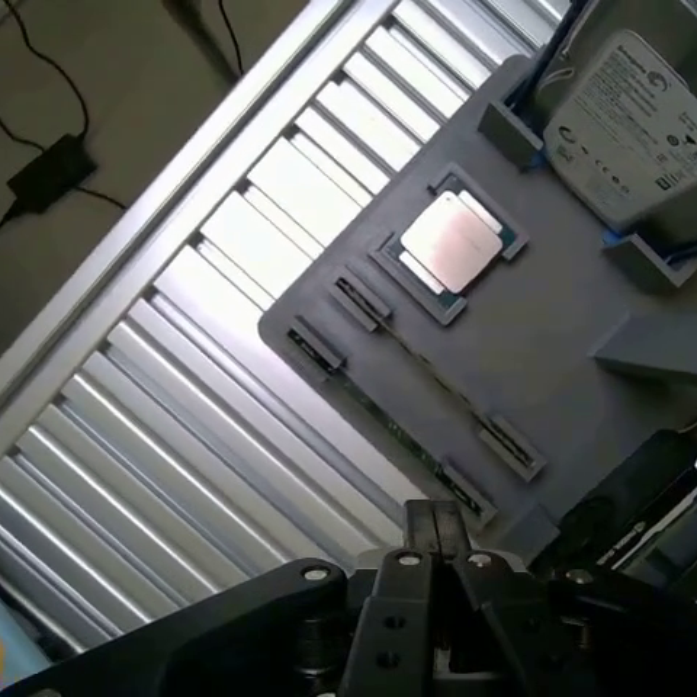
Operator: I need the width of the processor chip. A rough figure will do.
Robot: 42mm.
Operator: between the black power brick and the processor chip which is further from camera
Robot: The black power brick.
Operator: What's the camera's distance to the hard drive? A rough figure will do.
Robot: 218mm.
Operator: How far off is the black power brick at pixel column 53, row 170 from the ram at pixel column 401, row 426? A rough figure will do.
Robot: 1162mm.
